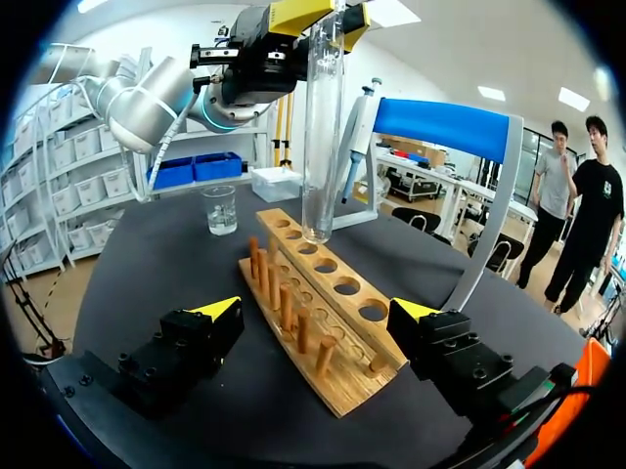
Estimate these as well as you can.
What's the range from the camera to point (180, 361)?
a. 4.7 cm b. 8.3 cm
a
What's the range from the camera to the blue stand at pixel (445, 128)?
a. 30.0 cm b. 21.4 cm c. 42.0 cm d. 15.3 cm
b
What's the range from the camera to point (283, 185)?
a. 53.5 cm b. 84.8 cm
a
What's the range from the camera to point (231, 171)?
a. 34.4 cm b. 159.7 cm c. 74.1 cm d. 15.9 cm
b
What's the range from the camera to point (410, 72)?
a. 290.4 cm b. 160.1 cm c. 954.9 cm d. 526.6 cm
a
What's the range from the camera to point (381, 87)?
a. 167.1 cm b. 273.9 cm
b
